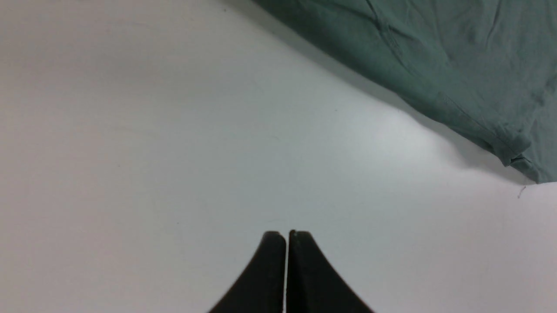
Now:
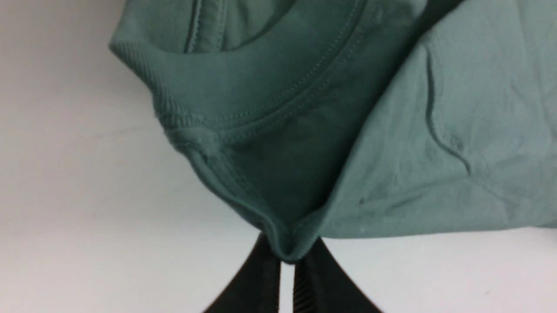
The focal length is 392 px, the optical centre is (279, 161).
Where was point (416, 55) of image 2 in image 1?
out of view
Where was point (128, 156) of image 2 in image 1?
out of view
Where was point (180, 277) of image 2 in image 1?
out of view
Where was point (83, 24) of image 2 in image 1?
out of view
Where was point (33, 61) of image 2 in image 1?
out of view
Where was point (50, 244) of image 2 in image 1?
out of view
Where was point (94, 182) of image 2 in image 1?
out of view
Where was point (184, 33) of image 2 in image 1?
out of view
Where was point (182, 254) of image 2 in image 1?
out of view
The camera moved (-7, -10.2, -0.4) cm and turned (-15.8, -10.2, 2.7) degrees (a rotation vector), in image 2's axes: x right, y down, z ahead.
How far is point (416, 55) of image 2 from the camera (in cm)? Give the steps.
In image 1: out of view, so can't triangulate
Depth by eye ~ 18.9 cm
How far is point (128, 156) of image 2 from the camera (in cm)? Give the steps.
In image 1: out of view, so can't triangulate
Depth by eye ~ 14.6 cm
